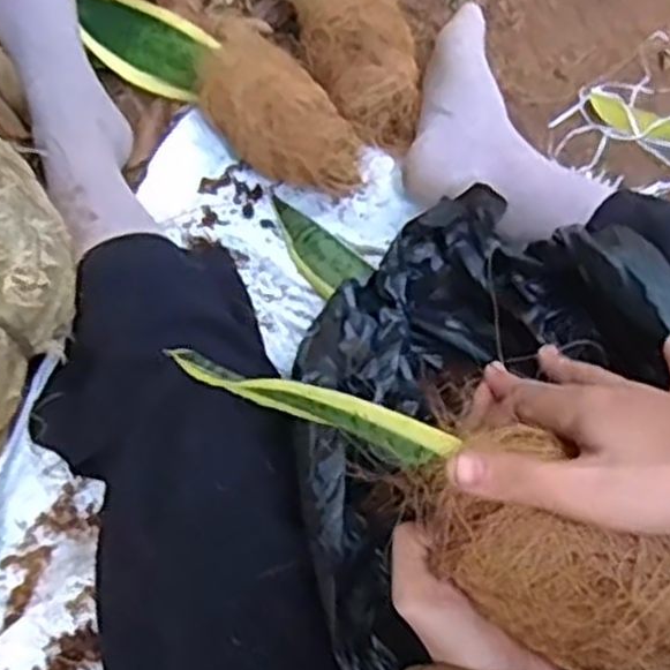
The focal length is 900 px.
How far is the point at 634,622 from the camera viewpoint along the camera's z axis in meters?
0.344

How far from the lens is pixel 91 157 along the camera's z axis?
0.778 m

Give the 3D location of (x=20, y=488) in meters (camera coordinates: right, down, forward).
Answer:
(-0.231, 0.117, 0.681)

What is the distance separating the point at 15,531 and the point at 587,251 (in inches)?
18.07

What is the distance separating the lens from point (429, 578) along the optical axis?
1.293 ft

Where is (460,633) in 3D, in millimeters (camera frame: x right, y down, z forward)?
(56, 134, 386)

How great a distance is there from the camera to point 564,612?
35.1 cm

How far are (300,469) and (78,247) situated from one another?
30.5cm

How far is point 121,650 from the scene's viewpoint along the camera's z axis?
58.2 cm

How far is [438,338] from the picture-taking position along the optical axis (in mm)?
709

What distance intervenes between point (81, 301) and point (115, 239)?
0.217 ft

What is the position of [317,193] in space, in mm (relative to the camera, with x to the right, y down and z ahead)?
(-12, -123, 835)

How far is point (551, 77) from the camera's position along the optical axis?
875 mm

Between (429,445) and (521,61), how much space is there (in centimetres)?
60.9

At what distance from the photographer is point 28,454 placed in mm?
691

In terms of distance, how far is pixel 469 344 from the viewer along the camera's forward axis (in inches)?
27.84
